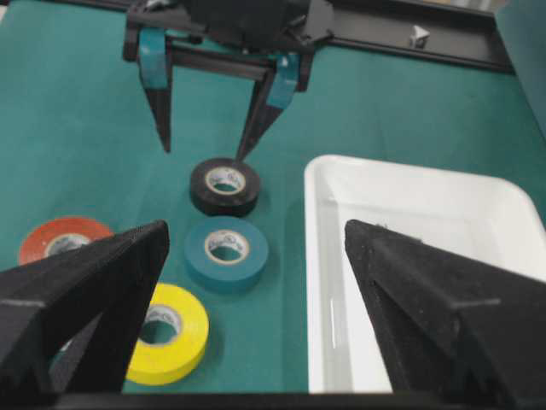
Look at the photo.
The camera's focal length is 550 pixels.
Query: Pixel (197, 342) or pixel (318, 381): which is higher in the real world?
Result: pixel (318, 381)
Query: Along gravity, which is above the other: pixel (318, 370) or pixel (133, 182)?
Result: pixel (318, 370)
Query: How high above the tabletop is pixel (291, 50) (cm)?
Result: around 18.6 cm
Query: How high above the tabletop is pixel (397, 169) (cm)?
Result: around 4.3 cm
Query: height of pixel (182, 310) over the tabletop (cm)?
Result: around 1.7 cm
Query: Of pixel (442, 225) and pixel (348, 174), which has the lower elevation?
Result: pixel (442, 225)
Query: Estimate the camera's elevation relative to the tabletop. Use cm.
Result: around 36.5 cm
